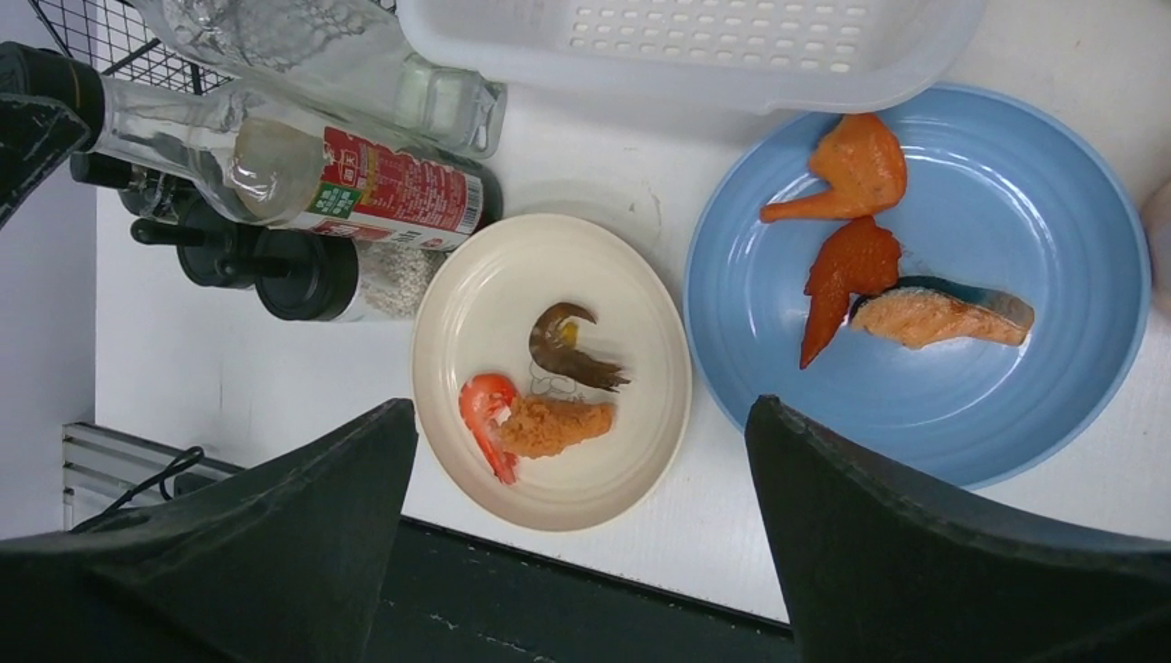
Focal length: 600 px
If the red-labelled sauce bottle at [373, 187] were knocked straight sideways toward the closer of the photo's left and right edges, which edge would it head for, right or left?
Left
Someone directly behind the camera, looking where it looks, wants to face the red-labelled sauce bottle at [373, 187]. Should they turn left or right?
Left
